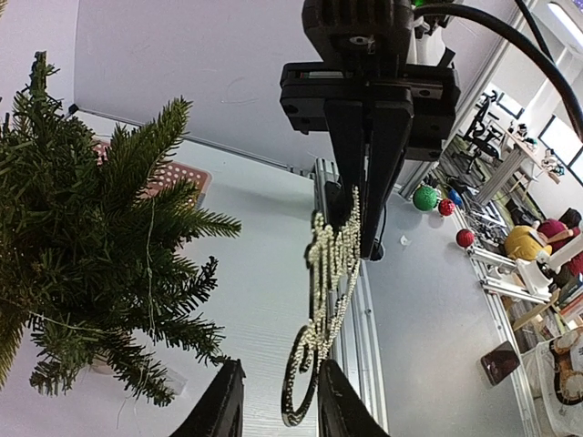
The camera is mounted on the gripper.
Find the depth of the branches at pixel 164,137. Report lengths in centimetres. Answer in JSON.
=> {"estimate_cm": 19.0}
Would you say the point at 367,18 lies more than 4 cm from where the camera is? Answer in JSON.
=> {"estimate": true}
Work out which of the point at 424,281 and the point at 491,241 is closer to the camera. Answer in JSON.
=> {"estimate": "point at 424,281"}
Which object, the point at 410,389 or the point at 417,314, has more distance to the camera? Answer in JSON.
=> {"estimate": "point at 417,314"}
Does the gap between the lens and the point at 194,332 exceed 20 cm? Answer in JSON.
=> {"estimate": true}
